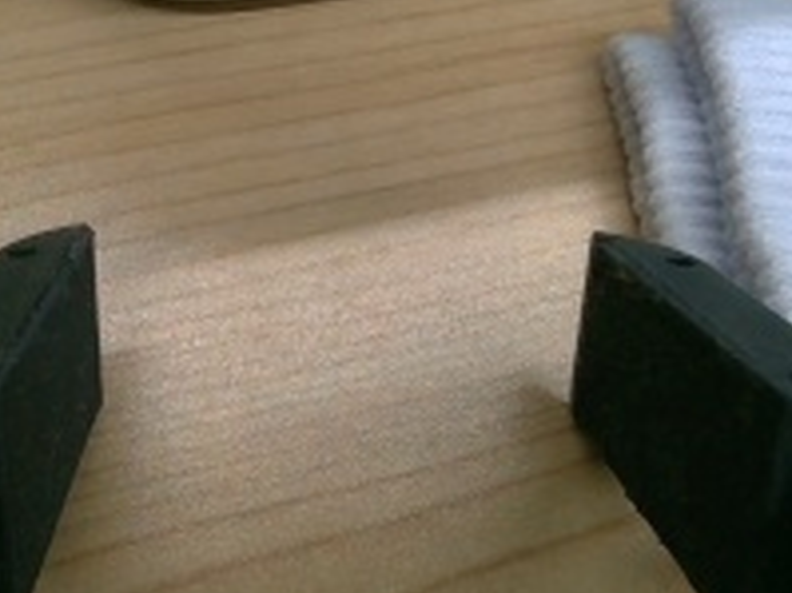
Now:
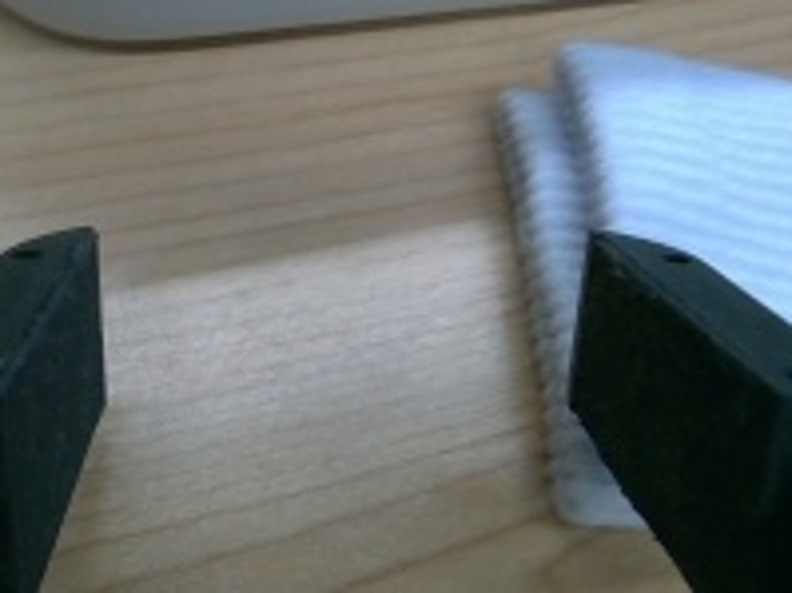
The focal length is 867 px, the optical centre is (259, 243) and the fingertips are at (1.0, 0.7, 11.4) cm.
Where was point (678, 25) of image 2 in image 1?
out of view
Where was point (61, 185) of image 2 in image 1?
[143, 151]
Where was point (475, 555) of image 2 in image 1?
[597, 546]
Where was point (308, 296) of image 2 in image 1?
[407, 264]
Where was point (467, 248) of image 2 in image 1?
[580, 209]
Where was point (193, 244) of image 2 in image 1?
[282, 210]
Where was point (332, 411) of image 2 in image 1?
[436, 387]
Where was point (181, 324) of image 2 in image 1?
[272, 295]
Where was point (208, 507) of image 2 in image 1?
[310, 488]
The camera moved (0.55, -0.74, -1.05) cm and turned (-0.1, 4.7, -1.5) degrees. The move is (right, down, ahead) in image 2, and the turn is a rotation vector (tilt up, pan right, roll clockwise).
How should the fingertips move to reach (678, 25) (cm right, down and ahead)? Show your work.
In image 1: out of view, so can't triangulate
Estimated depth ≈ 22.2 cm
Right of the camera = (x − centre x) × depth / focal length = (678 − 259) × 22.2 / 867 = 10.7 cm
Down from the camera = (y − centre y) × depth / focal length = (25 − 243) × 22.2 / 867 = -5.6 cm
Offset = (right, down, depth) − fingertips = (10.7, -5.6, 22.2) − (1.0, 0.7, 11.4) = (9.7, -6.3, 10.8) cm
Between the fingers? no
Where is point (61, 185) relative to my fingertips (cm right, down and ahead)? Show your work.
In image 1: (143, 151)
Lens distortion: small
With the camera's turn undone = (143, 151) rotated by (0.1, -4.7, 1.5) degrees = (72, 144)
Shift in y = 144 − 185 = -41 px
Pixels from centre = 144 − 243 = -99 px
Depth = (focal length × move down − pixels from centre × move ahead) / shift = (867 × (-0.74) − (-99) × (-1.05)) / (-41) = (-641.58 − 103.95) / (-41) = -745.53 / (-41) = 18.2 cm
Right of the camera = (x − centre x) × depth / focal length = (61 − 259) × 18.2 / 867 = -4.2 cm
Down from the camera = (y − centre y) × depth / focal length = (185 − 243) × 18.2 / 867 = -1.2 cm
Offset = (right, down, depth) − fingertips = (-4.2, -1.2, 18.2) − (1.0, 0.7, 11.4) = (-5.2, -1.9, 6.8) cm
Between the fingers? no
